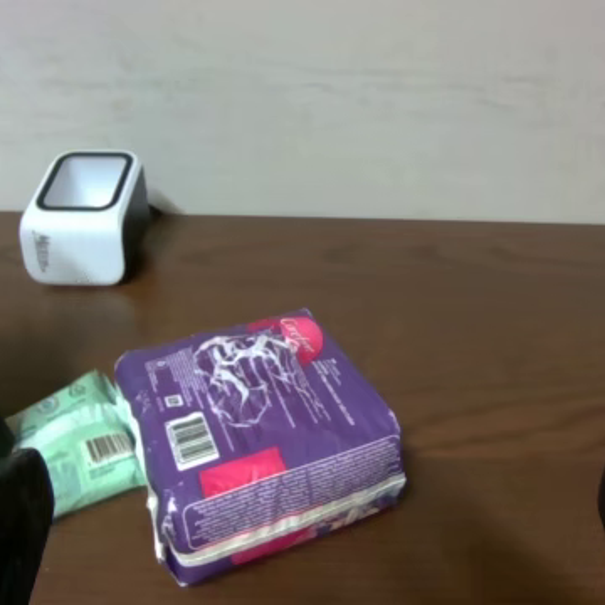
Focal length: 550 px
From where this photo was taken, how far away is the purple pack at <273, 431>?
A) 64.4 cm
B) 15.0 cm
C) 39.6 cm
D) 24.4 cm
D
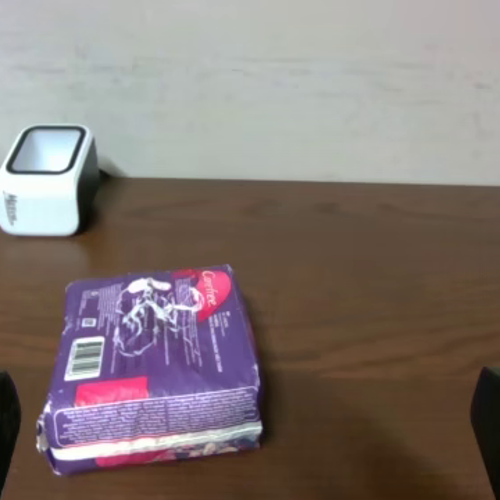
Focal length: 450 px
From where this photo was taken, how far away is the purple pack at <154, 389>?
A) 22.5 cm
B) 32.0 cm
A
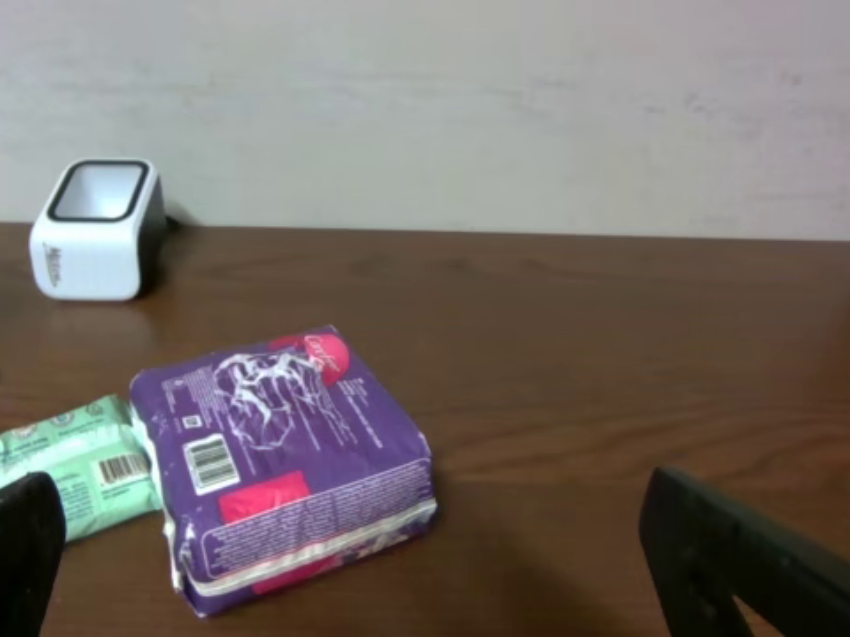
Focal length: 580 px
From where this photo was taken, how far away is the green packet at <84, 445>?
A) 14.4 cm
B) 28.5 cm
B
